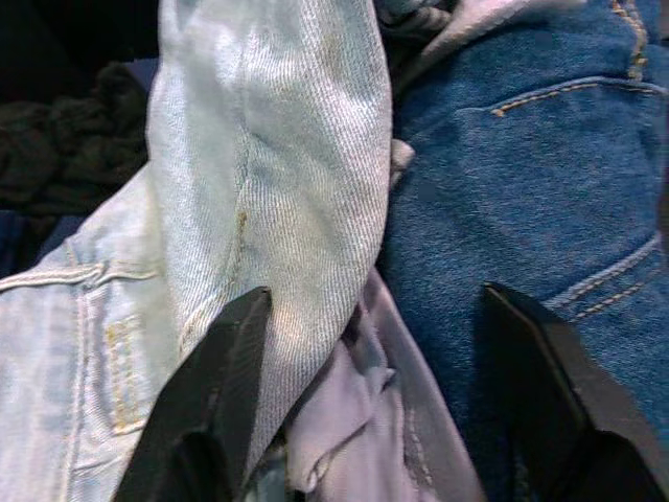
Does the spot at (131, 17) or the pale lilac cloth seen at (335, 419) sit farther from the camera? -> The spot at (131, 17).
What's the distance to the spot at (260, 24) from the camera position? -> 10.2 centimetres.
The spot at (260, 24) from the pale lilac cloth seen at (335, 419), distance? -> 9.6 centimetres.
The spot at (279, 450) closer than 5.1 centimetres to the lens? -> No.
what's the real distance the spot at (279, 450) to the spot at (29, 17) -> 27.5 centimetres.
